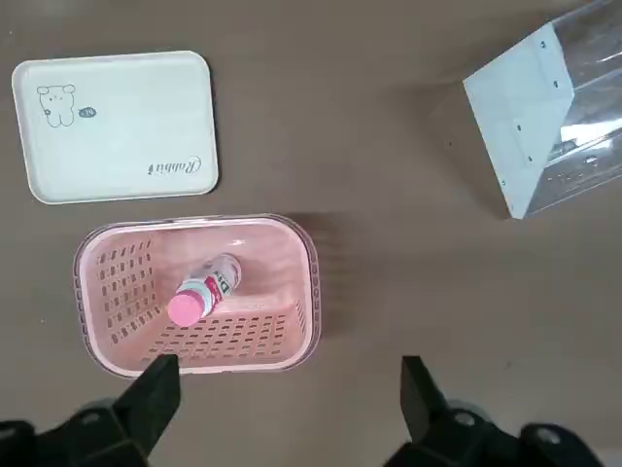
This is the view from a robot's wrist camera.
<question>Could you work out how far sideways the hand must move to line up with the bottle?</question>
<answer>Looks like 5.1 in to the left.</answer>
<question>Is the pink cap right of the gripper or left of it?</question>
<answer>Left, judging by the image.</answer>
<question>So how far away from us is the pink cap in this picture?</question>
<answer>That's 17.0 in.</answer>
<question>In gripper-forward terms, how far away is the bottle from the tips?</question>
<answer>11.5 in more.</answer>
